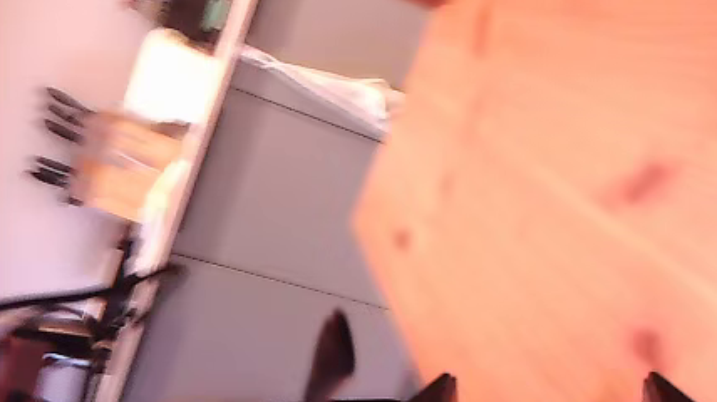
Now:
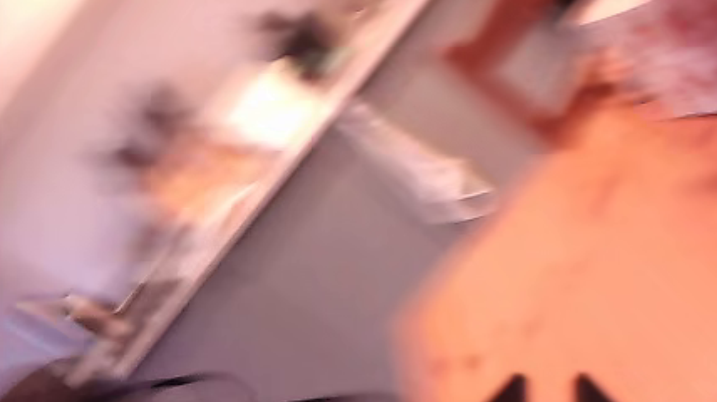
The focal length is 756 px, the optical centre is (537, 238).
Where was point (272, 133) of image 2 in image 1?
[177, 108]
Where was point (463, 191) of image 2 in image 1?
[384, 108]
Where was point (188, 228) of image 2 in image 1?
[132, 224]
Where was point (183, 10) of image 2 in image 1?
[40, 11]
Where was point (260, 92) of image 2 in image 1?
[149, 69]
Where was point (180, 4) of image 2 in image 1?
[34, 5]
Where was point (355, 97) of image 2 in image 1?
[244, 45]
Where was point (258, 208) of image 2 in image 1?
[188, 187]
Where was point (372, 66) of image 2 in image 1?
[249, 6]
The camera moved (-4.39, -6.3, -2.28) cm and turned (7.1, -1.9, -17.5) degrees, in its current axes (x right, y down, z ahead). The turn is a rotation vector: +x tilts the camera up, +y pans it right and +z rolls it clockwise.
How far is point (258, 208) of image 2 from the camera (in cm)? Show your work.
In image 1: (188, 187)
Lens distortion: small
With the camera's turn undone = (188, 187) rotated by (-7.1, 1.9, 17.5) degrees = (237, 183)
Shift in y = 183 − 208 = -25 px
Pixels from centre = 183 − 238 = -55 px
Depth = (focal length × move down − pixels from centre × move ahead) ÷ shift = (756 × (-6.3) − (-55) × (-2.28)) ÷ (-25) = (-4762.8 − 125.4) ÷ (-25) = -4888.2 ÷ (-25) = 195.5 cm
